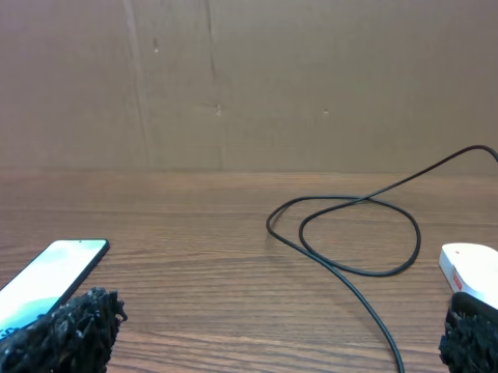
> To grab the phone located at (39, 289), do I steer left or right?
left
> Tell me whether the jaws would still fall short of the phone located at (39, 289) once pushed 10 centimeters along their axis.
yes
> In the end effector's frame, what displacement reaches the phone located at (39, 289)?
left 26.0 centimeters / down 17.6 centimeters / forward 20.1 centimeters
